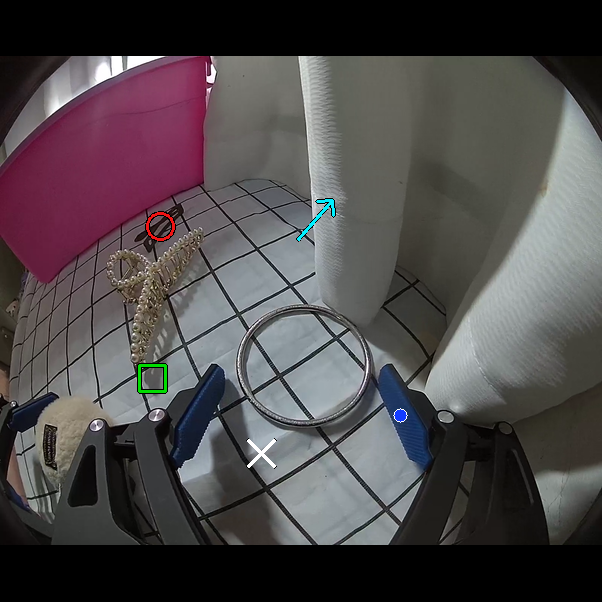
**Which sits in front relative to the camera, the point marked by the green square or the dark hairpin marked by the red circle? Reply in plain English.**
The point marked by the green square, by the look of it.

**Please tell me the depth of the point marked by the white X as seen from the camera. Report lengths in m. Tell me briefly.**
Close to 0.095 meters.

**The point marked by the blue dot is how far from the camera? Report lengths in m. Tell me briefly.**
Approximately 0.083 meters.

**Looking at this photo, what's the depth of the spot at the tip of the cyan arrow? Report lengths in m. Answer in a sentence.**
The spot at the tip of the cyan arrow sits about 0.084 meters away.

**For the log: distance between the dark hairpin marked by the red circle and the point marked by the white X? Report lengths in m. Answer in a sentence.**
My estimate is 0.232 meters.

